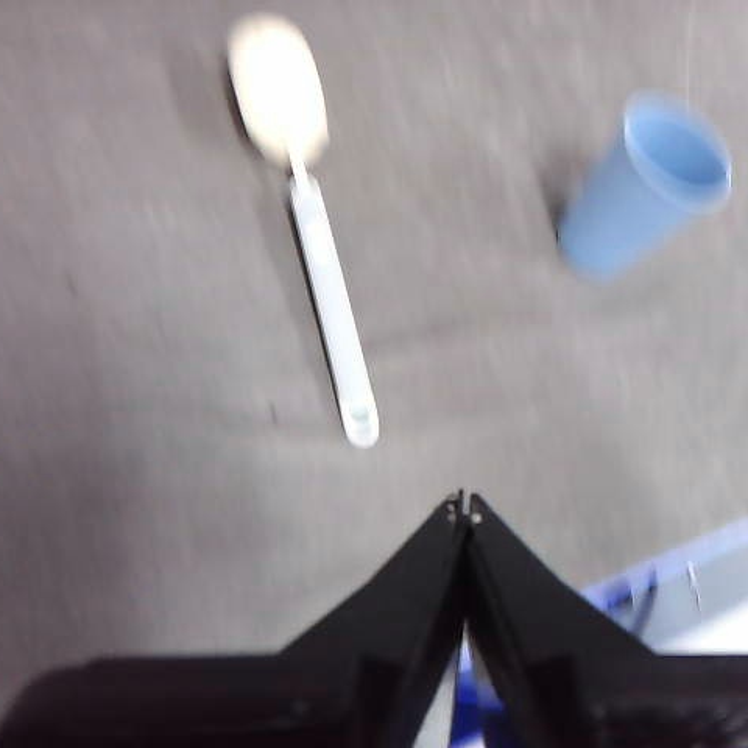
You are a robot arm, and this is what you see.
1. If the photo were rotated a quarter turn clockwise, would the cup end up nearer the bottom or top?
bottom
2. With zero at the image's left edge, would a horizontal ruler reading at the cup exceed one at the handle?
yes
